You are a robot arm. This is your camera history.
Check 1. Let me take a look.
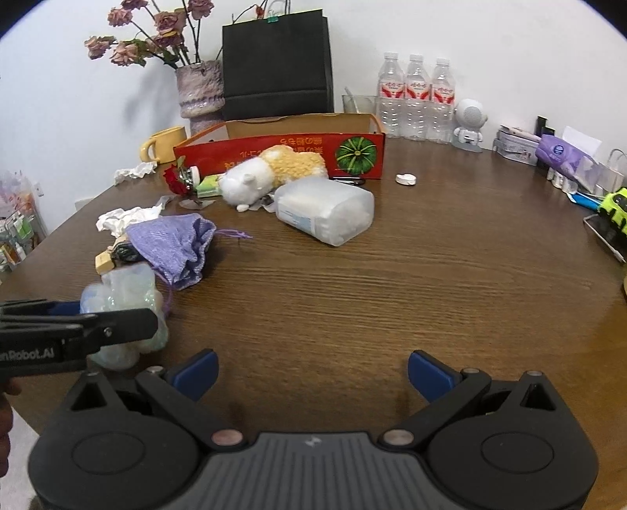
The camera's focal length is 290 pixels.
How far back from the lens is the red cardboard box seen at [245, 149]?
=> 39cm
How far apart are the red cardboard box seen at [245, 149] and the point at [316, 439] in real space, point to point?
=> 42cm
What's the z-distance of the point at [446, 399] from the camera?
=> 7cm
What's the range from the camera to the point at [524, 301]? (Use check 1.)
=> 20cm
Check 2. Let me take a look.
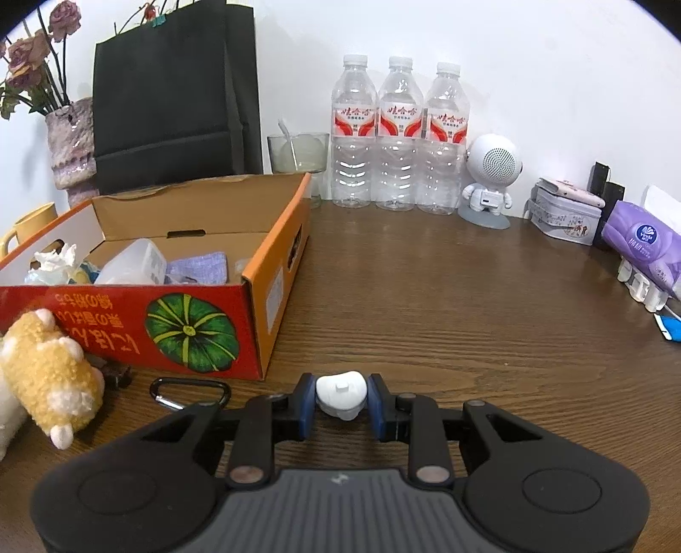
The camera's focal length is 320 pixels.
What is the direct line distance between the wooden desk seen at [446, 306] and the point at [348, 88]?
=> 31cm
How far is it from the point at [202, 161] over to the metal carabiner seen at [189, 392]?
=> 31cm
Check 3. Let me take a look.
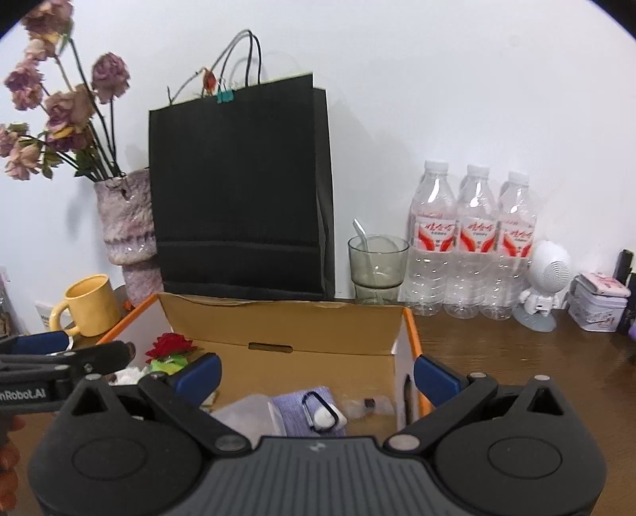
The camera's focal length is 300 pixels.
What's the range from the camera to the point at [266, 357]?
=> 35cm
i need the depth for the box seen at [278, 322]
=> 35cm
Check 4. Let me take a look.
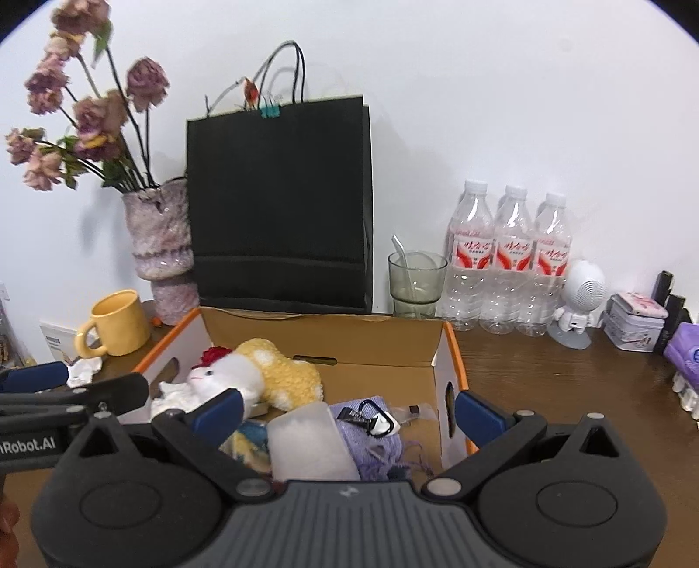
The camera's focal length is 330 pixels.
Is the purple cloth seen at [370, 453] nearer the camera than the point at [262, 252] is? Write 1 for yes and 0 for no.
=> 1
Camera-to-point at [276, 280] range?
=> 43cm
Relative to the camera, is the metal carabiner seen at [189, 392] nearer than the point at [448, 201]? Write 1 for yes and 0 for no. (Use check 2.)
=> 1
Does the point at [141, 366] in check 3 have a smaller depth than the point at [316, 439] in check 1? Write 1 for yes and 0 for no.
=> 0
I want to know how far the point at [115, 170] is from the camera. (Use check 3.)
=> 35cm
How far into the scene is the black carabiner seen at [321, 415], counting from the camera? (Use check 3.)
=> 26cm
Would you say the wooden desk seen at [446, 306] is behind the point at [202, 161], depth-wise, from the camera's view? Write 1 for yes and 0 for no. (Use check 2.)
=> 0
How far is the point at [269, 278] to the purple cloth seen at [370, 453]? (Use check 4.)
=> 27cm
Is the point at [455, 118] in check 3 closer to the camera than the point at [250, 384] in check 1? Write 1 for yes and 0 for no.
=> 0
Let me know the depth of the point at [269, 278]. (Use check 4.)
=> 43cm
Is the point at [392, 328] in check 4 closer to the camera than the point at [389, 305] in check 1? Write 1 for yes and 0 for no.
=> 0
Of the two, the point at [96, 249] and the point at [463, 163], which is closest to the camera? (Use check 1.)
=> The point at [96, 249]
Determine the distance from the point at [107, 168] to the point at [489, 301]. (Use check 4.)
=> 63cm
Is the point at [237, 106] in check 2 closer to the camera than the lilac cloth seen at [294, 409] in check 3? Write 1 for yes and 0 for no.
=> 0
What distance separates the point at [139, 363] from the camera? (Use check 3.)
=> 32cm
